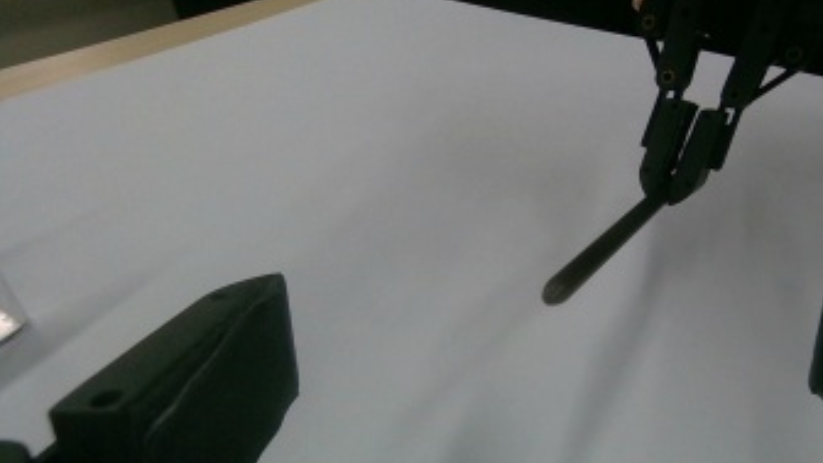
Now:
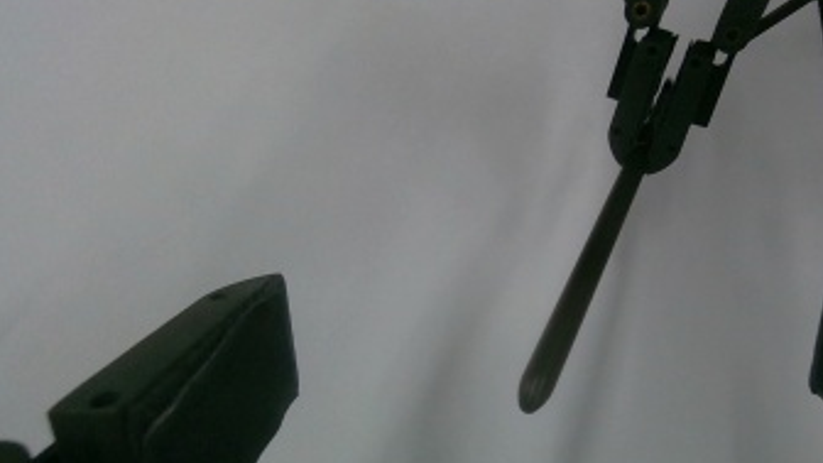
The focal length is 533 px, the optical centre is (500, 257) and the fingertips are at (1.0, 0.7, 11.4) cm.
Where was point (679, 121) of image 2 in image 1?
[696, 161]
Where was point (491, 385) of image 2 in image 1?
[510, 392]
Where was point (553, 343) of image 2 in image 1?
[579, 269]
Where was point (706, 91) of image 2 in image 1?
[717, 140]
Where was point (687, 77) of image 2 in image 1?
[701, 126]
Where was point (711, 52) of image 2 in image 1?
[721, 111]
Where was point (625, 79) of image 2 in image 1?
[653, 130]
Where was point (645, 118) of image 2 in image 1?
[669, 159]
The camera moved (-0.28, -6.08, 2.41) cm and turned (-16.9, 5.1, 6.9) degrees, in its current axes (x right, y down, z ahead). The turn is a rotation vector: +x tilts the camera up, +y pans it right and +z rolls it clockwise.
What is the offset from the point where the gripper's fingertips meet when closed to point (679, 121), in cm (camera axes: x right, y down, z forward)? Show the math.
In image 1: (696, 161)
Lens distortion: small
Corrected for the turn = (696, 161) rotated by (16.9, -5.1, -6.9) degrees = (638, -33)
Shift in y = -33 - 121 = -154 px
Pixels from centre = -33 - 257 = -290 px
Depth = (focal length · move down - pixels from centre · move ahead) / shift = (533 · (-6.08) - (-290) · 2.41) / (-154) = (-3240.64 - (-698.9)) / (-154) = -2541.74 / (-154) = 16.5 cm
Right of the camera = (x - centre x) · depth / focal length = (679 - 500) · 16.5 / 533 = 5.5 cm
Down from the camera = (y - centre y) · depth / focal length = (121 - 257) · 16.5 / 533 = -4.2 cm
Offset = (right, down, depth) - fingertips = (5.5, -4.2, 16.5) - (1.0, 0.7, 11.4) = (4.5, -4.9, 5.1) cm
Between the fingers? no
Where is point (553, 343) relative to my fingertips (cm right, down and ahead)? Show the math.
In image 1: (579, 269)
Lens distortion: small
Corrected for the turn = (579, 269) rotated by (16.9, -5.1, -6.9) degrees = (524, 102)
Shift in y = 102 - 343 = -241 px
Pixels from centre = 102 - 257 = -155 px
Depth = (focal length · move down - pixels from centre · move ahead) / shift = (533 · (-6.08) - (-155) · 2.41) / (-241) = (-3240.64 - (-373.55)) / (-241) = -2867.09 / (-241) = 11.9 cm
Right of the camera = (x - centre x) · depth / focal length = (553 - 500) · 11.9 / 533 = 1.2 cm
Down from the camera = (y - centre y) · depth / focal length = (343 - 257) · 11.9 / 533 = 1.9 cm
Offset = (right, down, depth) - fingertips = (1.2, 1.9, 11.9) - (1.0, 0.7, 11.4) = (0.2, 1.2, 0.5) cm
Between the fingers? maybe
